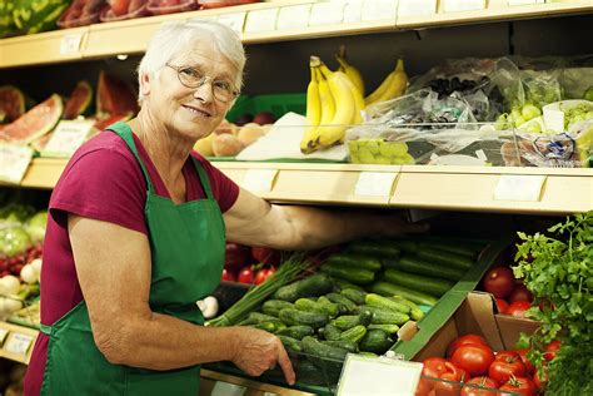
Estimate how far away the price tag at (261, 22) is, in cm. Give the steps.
Edges: (245, 22), (276, 18)
Actual span ≈ 10.6 cm
Span in pixels = √((276 - 245)² + (22 - 18)²) = 31 px
Focal length ≈ 700 px
Depth = focal length · actual span / span in pixels = 700 · 10.6 / 31 = 239.4 cm
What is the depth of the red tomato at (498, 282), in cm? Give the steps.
Edges: (482, 282), (515, 282)
Actual span ≈ 10.2 cm
Span in pixels = 515 - 482 = 33 px
Depth = focal length · actual span / span in pixels = 700 · 10.2 / 33 = 216.4 cm
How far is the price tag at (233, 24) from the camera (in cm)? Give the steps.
Edges: (217, 19), (244, 19)
Actual span ≈ 9.3 cm
Span in pixels = 244 - 217 = 27 px
Depth = focal length · actual span / span in pixels = 700 · 9.3 / 27 = 241.1 cm
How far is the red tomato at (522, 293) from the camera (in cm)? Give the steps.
Edges: (508, 297), (532, 297)
Actual span ≈ 7.4 cm
Span in pixels = 532 - 508 = 24 px
Depth = focal length · actual span / span in pixels = 700 · 7.4 / 24 = 215.8 cm
